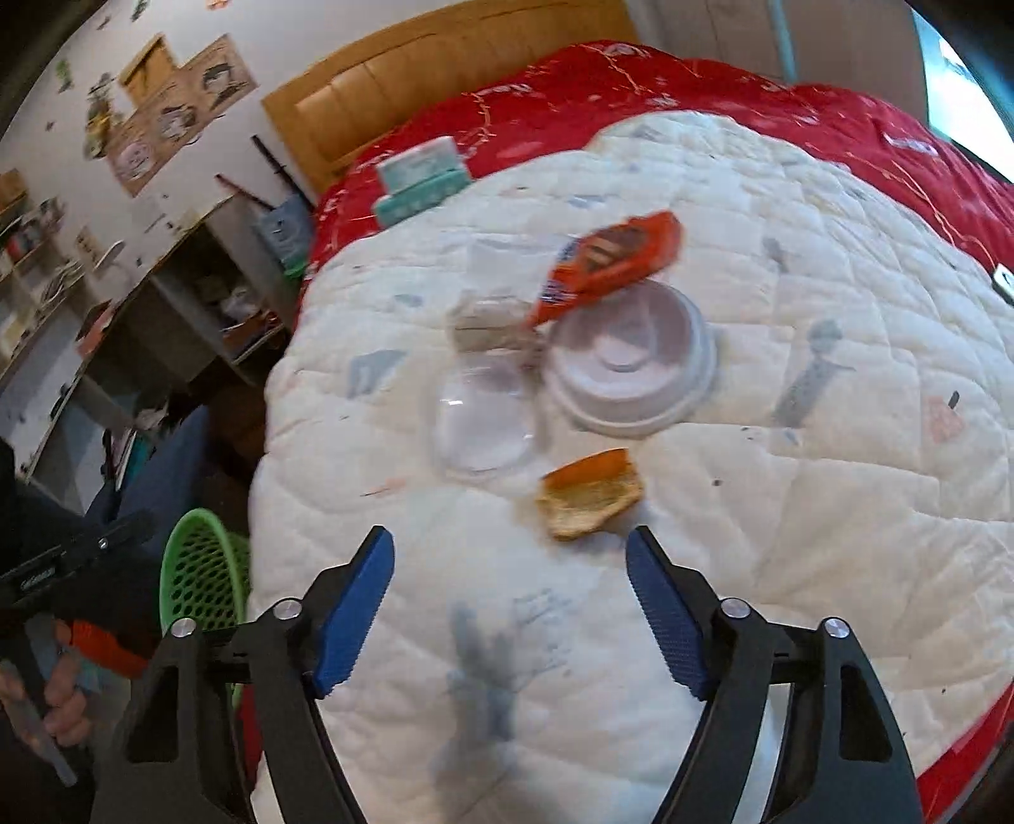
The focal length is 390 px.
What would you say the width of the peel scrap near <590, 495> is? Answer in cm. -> Somewhere near 2.9cm.
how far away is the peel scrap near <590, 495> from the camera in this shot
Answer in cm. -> That's 15.4cm.
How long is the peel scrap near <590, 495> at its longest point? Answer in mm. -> It's 45mm long.
